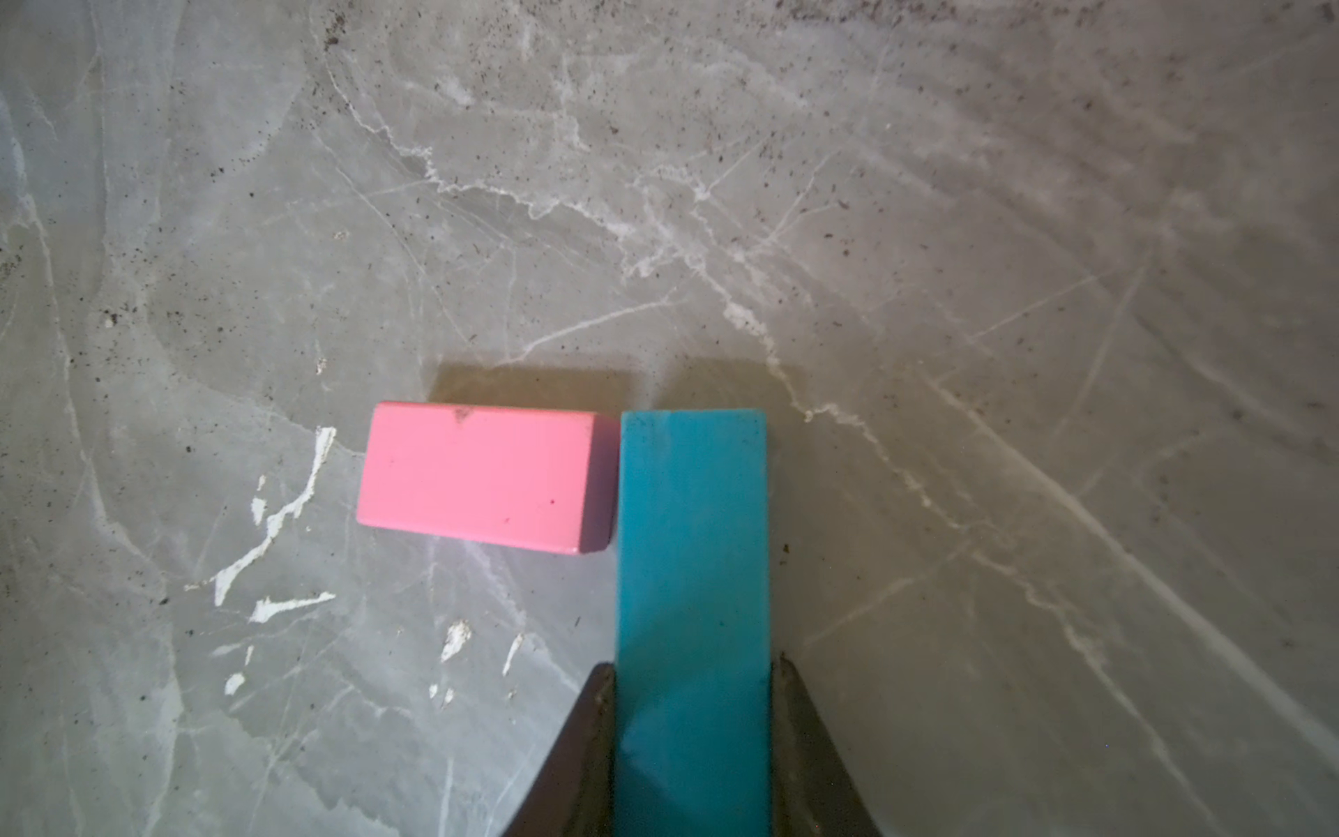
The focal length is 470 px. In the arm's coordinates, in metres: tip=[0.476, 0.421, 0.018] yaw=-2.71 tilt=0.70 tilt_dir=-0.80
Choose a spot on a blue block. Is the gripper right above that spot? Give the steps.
Blue block: at (693, 581)
Going straight down, the gripper lands at: (686, 690)
Error right in the image ~ 0.006 m
Error up in the image ~ 0.022 m
Image right, in the arm's axes = (cos(yaw), sin(yaw)) = (cos(-2.71), sin(-2.71)) = (-0.908, -0.418)
Image up, in the arm's axes = (-sin(yaw), cos(yaw)) = (0.418, -0.908)
Move = error right * image right + error up * image up = 0.006 * (-0.908, -0.418) + 0.022 * (0.418, -0.908) = (0.004, -0.022) m
Target = tip + move = (0.476, 0.421) + (0.004, -0.022) = (0.480, 0.399) m
Distance to move = sqrt(0.004**2 + (-0.022)**2) = 0.022 m
Lined up (within 0.02 m)? 0.022 >= 0.02, so no
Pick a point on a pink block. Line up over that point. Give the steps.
Pink block: at (482, 477)
Going straight down, the gripper lands at: (686, 690)
Error right in the image ~ -0.043 m
Error up in the image ~ 0.040 m
Image right, in the arm's axes = (cos(yaw), sin(yaw)) = (cos(-2.71), sin(-2.71)) = (-0.908, -0.418)
Image up, in the arm's axes = (-sin(yaw), cos(yaw)) = (0.418, -0.908)
Move = error right * image right + error up * image up = -0.043 * (-0.908, -0.418) + 0.040 * (0.418, -0.908) = (0.056, -0.018) m
Target = tip + move = (0.476, 0.421) + (0.056, -0.018) = (0.532, 0.403) m
Distance to move = sqrt(0.056**2 + (-0.018)**2) = 0.059 m
Lined up already (within 0.02 m)? 0.059 >= 0.02, so no
